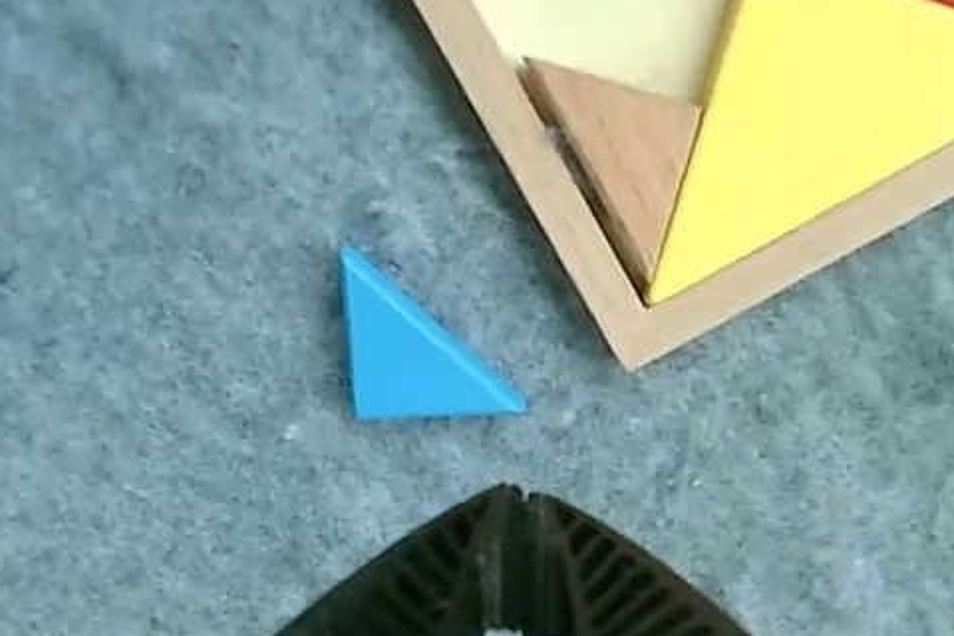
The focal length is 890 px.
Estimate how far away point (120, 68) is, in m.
0.165
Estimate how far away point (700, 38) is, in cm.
16.8
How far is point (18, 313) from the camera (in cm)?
17.7
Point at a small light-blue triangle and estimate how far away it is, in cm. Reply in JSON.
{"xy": [408, 354], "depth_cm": 17.5}
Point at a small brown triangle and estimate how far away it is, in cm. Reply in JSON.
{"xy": [625, 146], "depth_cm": 16.5}
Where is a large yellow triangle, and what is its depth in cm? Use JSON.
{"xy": [841, 84], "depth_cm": 16.4}
